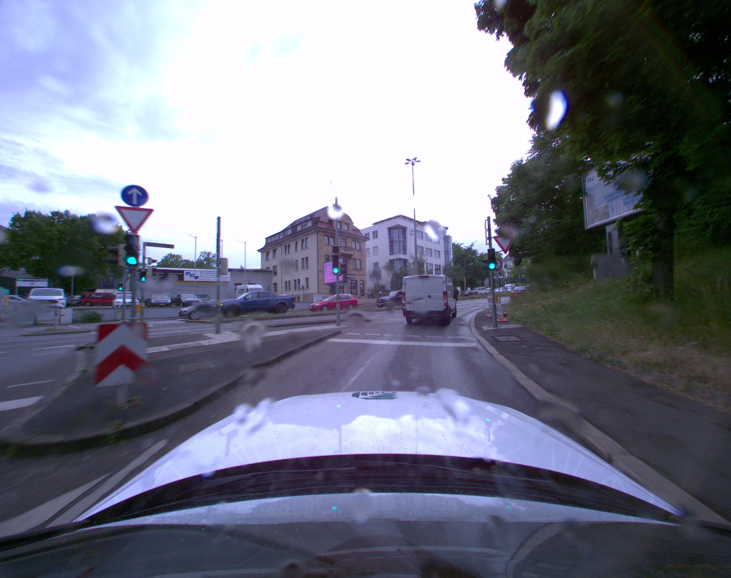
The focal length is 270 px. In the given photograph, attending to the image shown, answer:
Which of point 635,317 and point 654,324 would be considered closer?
point 654,324

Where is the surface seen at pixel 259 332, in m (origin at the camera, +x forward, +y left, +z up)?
(9.70, 3.93, -1.59)

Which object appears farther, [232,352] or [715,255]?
[715,255]

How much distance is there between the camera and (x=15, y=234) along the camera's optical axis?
44.8 metres

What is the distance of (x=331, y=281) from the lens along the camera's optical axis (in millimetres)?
33638

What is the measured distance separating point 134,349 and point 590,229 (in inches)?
711

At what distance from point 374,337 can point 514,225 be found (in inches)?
879

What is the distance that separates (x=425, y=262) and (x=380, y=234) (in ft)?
39.8

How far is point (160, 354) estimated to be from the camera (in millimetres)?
3585

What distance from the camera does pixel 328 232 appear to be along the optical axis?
43023 mm

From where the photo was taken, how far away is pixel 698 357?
12.7 feet

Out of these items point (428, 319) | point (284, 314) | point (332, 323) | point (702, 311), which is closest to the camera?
point (702, 311)

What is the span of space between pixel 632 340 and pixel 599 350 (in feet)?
2.20

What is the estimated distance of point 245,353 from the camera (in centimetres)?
618

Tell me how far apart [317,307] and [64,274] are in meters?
53.8

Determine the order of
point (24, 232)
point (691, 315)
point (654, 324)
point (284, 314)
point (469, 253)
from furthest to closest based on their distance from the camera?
point (469, 253), point (24, 232), point (284, 314), point (654, 324), point (691, 315)

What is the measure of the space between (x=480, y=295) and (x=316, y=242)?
30.3m

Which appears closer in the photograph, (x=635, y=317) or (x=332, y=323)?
(x=635, y=317)

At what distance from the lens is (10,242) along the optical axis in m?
43.9

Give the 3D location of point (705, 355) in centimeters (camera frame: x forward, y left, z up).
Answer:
(386, -473, -94)

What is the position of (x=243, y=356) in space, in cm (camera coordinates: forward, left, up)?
(588, 273, -146)

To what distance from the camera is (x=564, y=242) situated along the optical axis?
18.5 metres

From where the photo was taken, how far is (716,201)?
8406mm
